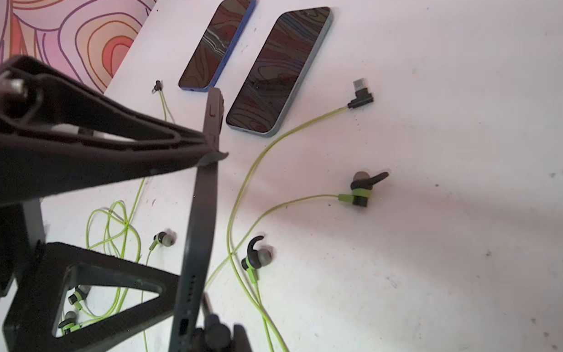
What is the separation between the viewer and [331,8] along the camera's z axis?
1.165ft

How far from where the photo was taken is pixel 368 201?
0.245m

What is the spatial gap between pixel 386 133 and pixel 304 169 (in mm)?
70

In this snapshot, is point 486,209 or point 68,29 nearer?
point 486,209

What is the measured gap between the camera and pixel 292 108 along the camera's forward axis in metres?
0.315

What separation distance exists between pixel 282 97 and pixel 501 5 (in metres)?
0.178

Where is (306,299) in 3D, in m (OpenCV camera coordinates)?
(0.015, 0.083, 0.232)

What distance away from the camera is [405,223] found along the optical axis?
0.748ft

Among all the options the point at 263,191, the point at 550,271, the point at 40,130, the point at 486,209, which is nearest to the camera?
the point at 40,130

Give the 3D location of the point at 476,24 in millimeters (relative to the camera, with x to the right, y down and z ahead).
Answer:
(147, -110, 270)

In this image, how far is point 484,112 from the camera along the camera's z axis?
0.239 m

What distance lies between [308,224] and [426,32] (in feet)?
0.602

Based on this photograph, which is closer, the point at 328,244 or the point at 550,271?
the point at 550,271

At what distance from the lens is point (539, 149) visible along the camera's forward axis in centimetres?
21.6

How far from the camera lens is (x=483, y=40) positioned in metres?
0.262

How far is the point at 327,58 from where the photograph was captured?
0.324 metres

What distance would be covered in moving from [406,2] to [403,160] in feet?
0.509

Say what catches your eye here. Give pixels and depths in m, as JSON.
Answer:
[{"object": "loose plug", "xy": [361, 97], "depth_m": 0.279}]
